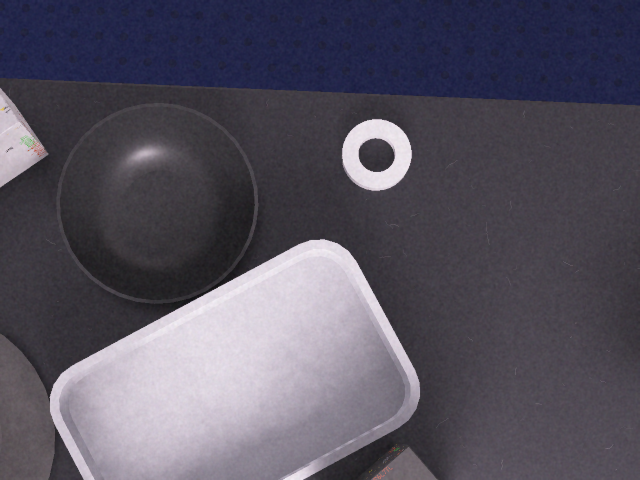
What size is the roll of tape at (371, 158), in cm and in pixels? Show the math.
Physical span ≈ 6.0 cm
Endpoints: (351, 179), (400, 130)
Apparent span = √((400 − 351)² + (179 − 130)²) = 69 px
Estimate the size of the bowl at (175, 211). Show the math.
Physical span ≈ 16.8 cm
Endpoints: (67, 158), (246, 247)
Apparent span = √((246 − 67)² + (247 − 158)²) = 200 px
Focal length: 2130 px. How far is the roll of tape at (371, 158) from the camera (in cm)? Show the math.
Distance from the camera = focal length × physical span / apparent span = 2130 × 6.0 / 69 = 185.2 cm
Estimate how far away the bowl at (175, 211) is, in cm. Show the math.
Distance from the camera = focal length × physical span / apparent span = 2130 × 16.8 / 200 = 178.9 cm
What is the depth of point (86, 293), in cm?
183.7
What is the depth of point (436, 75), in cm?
270.4
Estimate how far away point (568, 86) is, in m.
2.706
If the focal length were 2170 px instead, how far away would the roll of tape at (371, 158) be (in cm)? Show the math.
Distance from the camera = focal length × physical span / apparent span = 2170 × 6.0 / 69 = 188.7 cm
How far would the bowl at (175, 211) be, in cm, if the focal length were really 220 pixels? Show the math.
Distance from the camera = focal length × physical span / apparent span = 220 × 16.8 / 200 = 18.5 cm
